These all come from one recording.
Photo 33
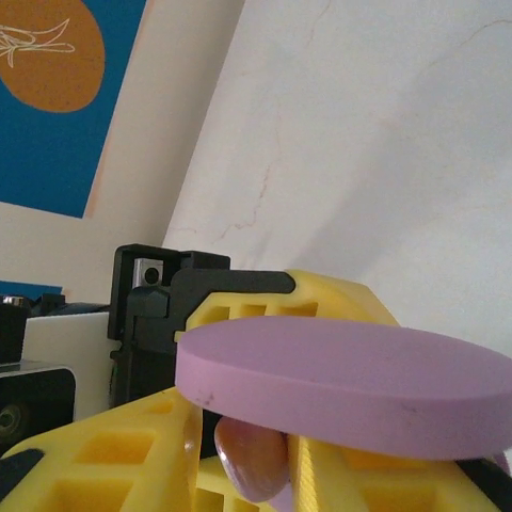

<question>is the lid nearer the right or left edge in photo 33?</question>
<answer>right</answer>
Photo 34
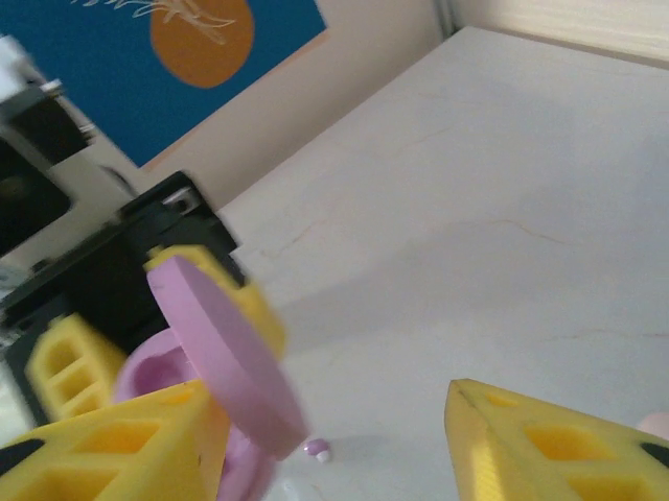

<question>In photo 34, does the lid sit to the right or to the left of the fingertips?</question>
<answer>left</answer>
